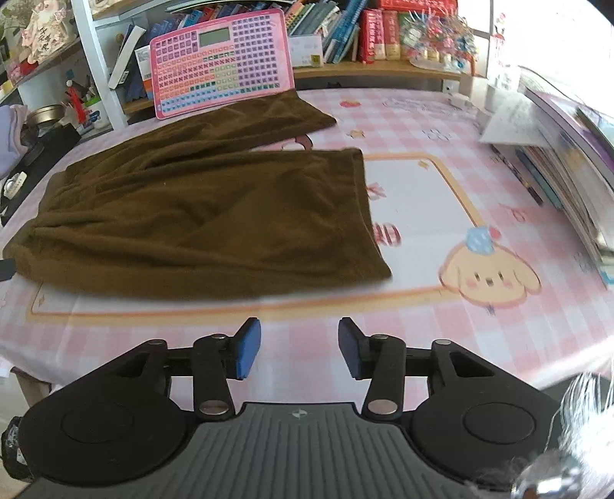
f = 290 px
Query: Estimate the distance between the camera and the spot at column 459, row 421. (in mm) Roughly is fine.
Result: Somewhere near 47 millimetres.
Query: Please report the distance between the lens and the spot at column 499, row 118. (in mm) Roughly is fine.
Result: About 317 millimetres from the camera.
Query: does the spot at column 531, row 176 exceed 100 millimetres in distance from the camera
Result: Yes
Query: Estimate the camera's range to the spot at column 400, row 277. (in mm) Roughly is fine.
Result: Its depth is about 209 millimetres.
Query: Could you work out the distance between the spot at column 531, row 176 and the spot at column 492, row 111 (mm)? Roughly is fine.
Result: approx 156 millimetres
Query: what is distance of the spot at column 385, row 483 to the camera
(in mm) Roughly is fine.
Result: I'd estimate 35 millimetres.
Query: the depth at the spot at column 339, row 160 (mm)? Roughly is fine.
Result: The spot at column 339, row 160 sits about 298 millimetres away.
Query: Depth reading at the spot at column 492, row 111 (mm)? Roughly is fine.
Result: Estimated at 356 millimetres.
